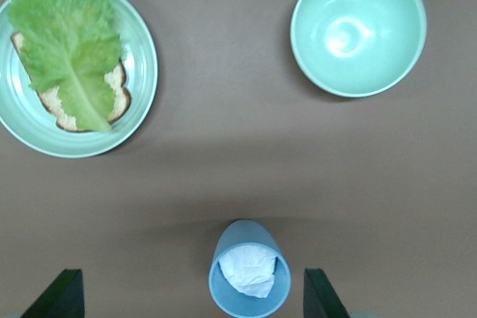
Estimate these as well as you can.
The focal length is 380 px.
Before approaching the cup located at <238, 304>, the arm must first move 3.0 centimetres right and 13.1 centimetres down.
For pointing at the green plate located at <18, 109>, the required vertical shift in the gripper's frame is up.
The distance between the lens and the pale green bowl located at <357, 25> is 42.1 centimetres.
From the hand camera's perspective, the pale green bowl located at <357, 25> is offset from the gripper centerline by 16.3 centimetres up.
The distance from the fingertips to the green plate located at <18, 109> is 36.7 centimetres.
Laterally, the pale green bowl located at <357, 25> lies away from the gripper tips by 16.7 centimetres right.
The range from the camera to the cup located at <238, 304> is 38.4 centimetres.
